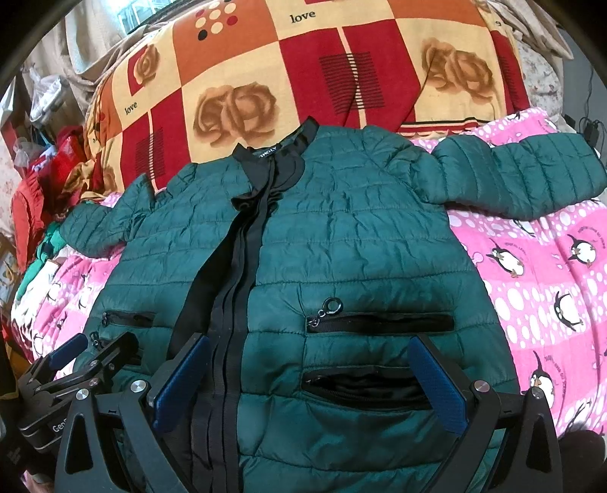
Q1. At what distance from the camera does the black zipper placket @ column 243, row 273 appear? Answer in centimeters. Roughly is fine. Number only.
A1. 21

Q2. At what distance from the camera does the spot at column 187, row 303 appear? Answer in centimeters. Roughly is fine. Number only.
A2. 18

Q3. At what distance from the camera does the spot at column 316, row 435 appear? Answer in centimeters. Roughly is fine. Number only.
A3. 12

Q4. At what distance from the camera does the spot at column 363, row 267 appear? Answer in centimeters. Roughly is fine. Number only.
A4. 19

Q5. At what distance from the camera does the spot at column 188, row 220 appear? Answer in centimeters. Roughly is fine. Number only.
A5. 29

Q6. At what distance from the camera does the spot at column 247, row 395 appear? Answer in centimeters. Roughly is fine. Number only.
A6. 14

